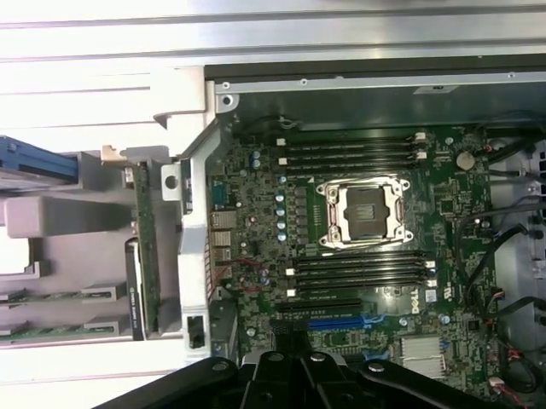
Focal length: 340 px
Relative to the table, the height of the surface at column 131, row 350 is 0 cm.
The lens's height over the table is 38 cm.
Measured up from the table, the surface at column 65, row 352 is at 0 cm.
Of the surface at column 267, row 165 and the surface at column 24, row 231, the surface at column 24, row 231 is higher.
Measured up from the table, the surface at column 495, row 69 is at 16 cm.
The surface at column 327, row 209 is 2 cm above the table.
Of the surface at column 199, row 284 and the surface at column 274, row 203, the surface at column 199, row 284 is higher.
